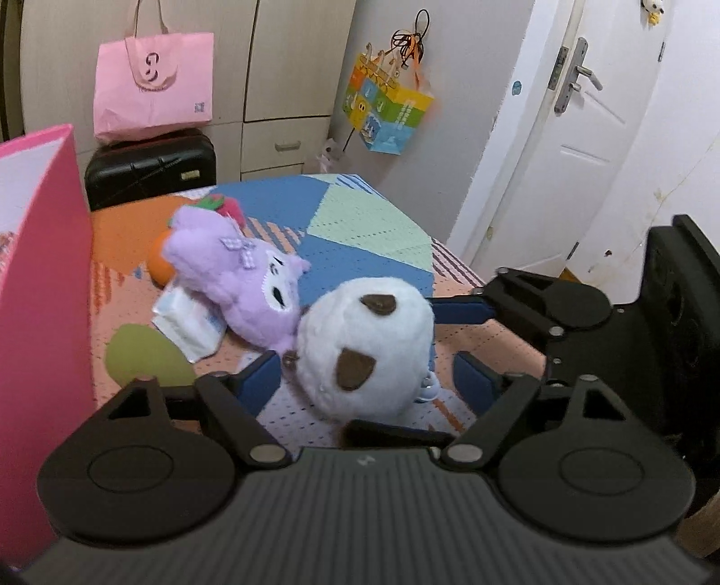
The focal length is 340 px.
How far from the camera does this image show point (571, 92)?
2.063ft

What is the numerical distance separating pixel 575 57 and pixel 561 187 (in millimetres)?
460

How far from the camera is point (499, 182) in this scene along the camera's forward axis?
78.9cm

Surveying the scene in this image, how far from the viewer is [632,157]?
3.437 ft

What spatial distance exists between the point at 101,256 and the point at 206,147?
0.622m

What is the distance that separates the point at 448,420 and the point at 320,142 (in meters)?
1.187

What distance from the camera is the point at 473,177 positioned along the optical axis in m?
0.744

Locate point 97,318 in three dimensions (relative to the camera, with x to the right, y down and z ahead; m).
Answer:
(-0.190, 0.029, 0.184)

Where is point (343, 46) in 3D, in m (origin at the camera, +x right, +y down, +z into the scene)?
(-0.070, -0.795, 0.958)

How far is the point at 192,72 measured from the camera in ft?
2.100

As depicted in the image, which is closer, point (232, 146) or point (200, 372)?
point (200, 372)

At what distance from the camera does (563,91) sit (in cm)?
62.2

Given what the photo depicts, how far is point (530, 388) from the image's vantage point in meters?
0.090

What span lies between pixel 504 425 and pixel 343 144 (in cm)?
120.4

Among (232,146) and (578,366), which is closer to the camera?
(578,366)

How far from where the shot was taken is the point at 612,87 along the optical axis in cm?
71.0

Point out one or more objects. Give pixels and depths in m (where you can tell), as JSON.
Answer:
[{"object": "orange ball", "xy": [160, 266]}, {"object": "tissue pack", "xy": [189, 324], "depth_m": 0.172}, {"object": "pink box", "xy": [40, 279]}, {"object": "patchwork table cover", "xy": [369, 224], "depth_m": 0.350}, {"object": "pink bag", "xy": [152, 85], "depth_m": 0.595}, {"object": "purple plush", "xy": [238, 279], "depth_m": 0.177}]

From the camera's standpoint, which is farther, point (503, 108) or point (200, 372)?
point (503, 108)
